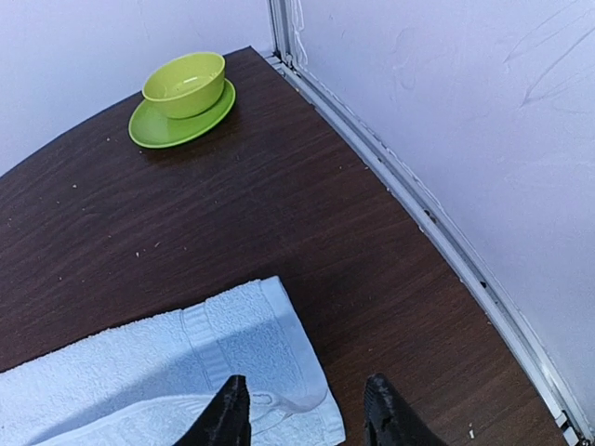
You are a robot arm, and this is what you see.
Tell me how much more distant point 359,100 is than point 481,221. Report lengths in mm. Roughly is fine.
119 millimetres.
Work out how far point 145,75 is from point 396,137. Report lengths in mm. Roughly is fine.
400 millimetres.
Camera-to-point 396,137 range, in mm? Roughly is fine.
367 millimetres.
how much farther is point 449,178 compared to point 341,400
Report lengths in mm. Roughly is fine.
104 millimetres.
